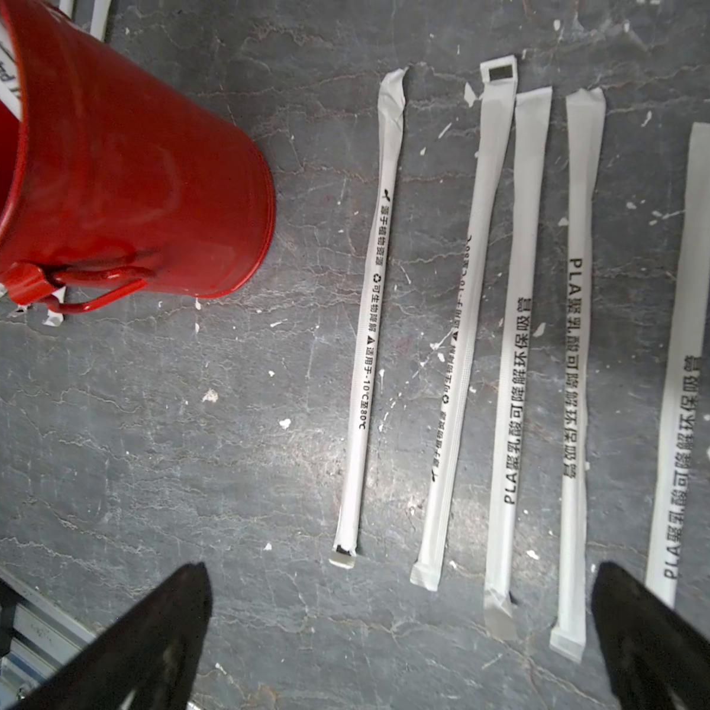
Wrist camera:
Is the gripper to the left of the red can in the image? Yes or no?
no
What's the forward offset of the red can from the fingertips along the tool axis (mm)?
81 mm
